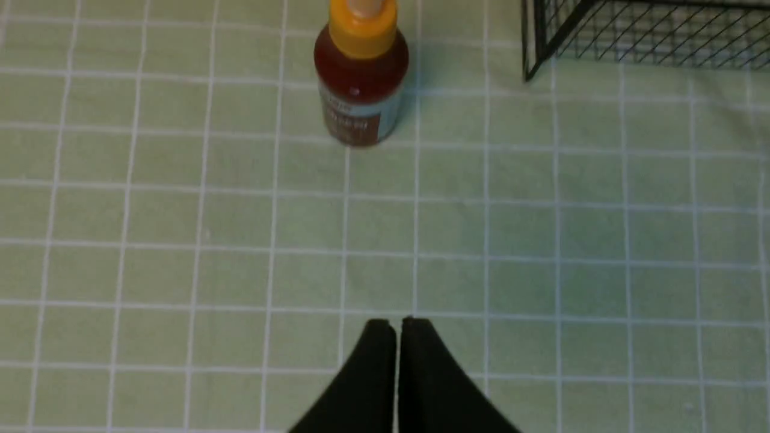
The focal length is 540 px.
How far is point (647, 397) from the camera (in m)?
0.363
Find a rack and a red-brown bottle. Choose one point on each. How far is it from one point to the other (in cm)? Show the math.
Rack: at (707, 33), depth ≈ 40.6 cm
Red-brown bottle: at (362, 50), depth ≈ 25.2 cm
Gap across the image ≈ 25.7 cm
Depth gap = 40.6 − 25.2 = 15.4 cm
Distance = √(gap across the image² + depth gap²) = √(25.7² + 15.4²) = 30.0 cm
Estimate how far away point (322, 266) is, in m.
0.363
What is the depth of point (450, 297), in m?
0.365
